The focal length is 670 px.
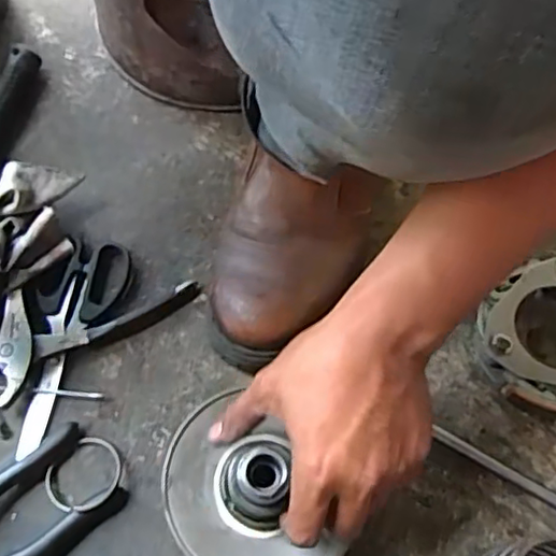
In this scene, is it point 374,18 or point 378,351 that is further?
point 378,351

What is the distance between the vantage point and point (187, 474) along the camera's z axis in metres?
0.455

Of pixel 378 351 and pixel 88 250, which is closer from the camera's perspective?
pixel 378 351

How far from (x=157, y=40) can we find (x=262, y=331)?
10.11 inches

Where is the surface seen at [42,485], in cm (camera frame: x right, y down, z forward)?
(-17.4, 15.3, 47.1)

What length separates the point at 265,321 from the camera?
47.6 centimetres

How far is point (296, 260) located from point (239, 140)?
0.545 ft

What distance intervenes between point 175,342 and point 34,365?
0.361 feet

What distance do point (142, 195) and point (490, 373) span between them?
1.042 ft

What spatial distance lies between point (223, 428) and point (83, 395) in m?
0.135

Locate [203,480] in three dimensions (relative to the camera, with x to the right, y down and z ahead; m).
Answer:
(-0.052, 0.141, 0.456)

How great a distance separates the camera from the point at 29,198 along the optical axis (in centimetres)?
52.2

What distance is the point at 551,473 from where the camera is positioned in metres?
0.490

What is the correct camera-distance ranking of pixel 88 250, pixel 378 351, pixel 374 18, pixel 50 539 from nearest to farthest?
1. pixel 374 18
2. pixel 378 351
3. pixel 50 539
4. pixel 88 250

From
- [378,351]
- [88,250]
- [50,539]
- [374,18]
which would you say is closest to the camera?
[374,18]

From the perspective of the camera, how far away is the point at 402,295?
13.95 inches

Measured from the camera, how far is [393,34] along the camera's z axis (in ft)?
0.426

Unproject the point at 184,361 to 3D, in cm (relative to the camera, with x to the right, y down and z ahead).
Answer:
(-7.4, 6.6, 51.4)

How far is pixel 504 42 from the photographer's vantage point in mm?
123

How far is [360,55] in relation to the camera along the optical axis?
141mm

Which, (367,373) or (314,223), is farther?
(314,223)

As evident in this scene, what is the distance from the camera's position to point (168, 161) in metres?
0.590

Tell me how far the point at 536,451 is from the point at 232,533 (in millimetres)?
227
